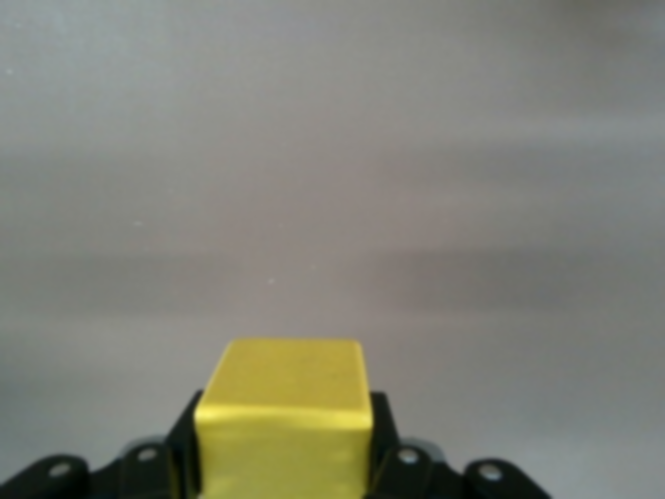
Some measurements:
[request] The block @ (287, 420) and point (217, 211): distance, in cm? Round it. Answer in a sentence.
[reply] Between the block @ (287, 420) and point (217, 211), the distance is 28 centimetres.
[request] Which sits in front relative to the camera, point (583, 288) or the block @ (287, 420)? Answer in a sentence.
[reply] In the depth comparison of point (583, 288) and the block @ (287, 420), the closer one is the block @ (287, 420).
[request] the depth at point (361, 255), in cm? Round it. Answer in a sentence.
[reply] The distance from the camera to point (361, 255) comes out to 39 centimetres.
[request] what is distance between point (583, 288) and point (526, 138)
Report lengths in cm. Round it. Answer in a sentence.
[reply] The 3D distance between point (583, 288) and point (526, 138) comes to 15 centimetres.
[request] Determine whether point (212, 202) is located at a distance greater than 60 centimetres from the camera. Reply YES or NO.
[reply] NO
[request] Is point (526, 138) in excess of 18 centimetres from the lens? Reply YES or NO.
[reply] YES
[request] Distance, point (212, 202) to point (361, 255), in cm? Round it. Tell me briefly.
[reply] Straight-line distance, point (212, 202) to point (361, 255): 13 centimetres.
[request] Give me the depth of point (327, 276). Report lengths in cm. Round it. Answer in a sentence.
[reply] Point (327, 276) appears at a camera distance of 39 centimetres.
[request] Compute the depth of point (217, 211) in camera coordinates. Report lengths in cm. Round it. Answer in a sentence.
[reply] Point (217, 211) is at a depth of 37 centimetres.
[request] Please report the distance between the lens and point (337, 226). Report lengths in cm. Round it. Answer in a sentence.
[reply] From the viewpoint of this photo, point (337, 226) is 38 centimetres away.
